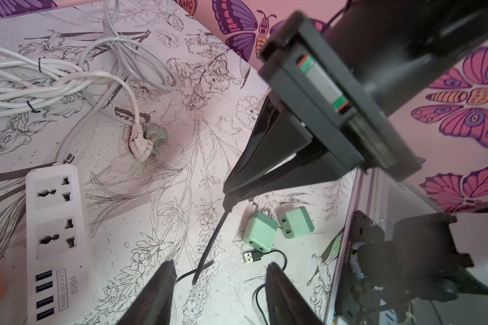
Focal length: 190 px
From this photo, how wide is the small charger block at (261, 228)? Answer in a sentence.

In reality, the small charger block at (261, 228) is 1.8 inches wide.

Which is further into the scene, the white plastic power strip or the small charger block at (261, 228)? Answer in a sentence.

Of the white plastic power strip and the small charger block at (261, 228), the one sitting further away is the small charger block.

